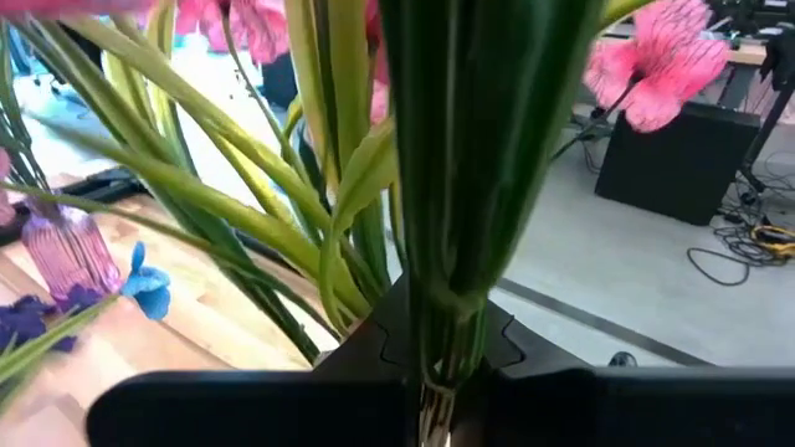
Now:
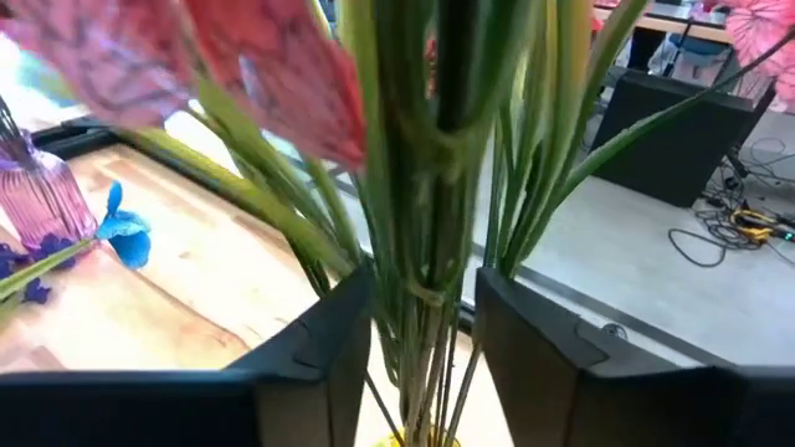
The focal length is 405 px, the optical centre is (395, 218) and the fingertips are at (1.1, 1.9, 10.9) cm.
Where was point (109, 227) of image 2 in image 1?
[134, 284]
